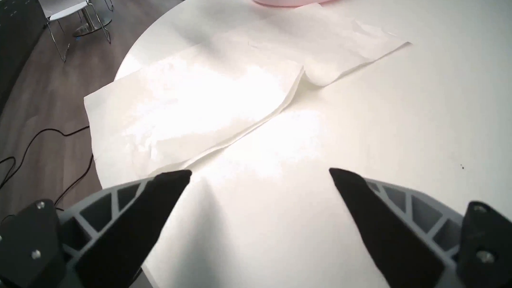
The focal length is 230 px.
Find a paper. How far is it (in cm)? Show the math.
Position in the image: (183, 108)
Endpoints: (92, 148), (293, 61)
Apparent size = √((293 − 92)² + (148 − 61)²) = 219 px
Real size ≈ 19.5 cm
Depth = focal length × real size ÷ apparent size = 230 × 19.5 ÷ 219 = 20.5 cm
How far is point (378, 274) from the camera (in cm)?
9.2
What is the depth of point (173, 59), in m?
0.266
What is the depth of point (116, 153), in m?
0.166
